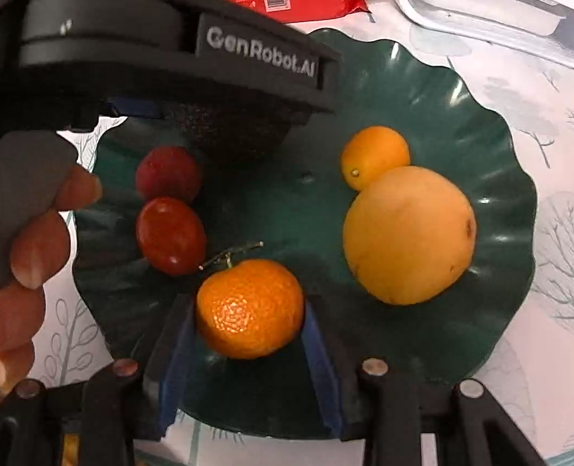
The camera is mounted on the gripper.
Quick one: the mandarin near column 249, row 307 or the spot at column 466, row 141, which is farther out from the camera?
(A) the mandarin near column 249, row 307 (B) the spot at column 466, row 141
(B) the spot at column 466, row 141
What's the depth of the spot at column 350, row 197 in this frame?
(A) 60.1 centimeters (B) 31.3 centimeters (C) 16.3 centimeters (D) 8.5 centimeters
(C) 16.3 centimeters
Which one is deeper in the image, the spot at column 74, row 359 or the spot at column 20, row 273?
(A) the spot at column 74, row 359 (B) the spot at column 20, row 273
(A) the spot at column 74, row 359
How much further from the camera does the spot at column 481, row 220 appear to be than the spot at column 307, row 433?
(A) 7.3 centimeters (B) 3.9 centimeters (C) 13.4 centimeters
(B) 3.9 centimeters
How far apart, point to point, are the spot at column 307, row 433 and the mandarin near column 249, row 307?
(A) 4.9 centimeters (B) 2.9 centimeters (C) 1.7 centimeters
(A) 4.9 centimeters
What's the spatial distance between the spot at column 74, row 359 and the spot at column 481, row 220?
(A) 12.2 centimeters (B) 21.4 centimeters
(B) 21.4 centimeters
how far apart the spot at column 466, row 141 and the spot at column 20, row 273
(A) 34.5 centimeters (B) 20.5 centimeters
(B) 20.5 centimeters
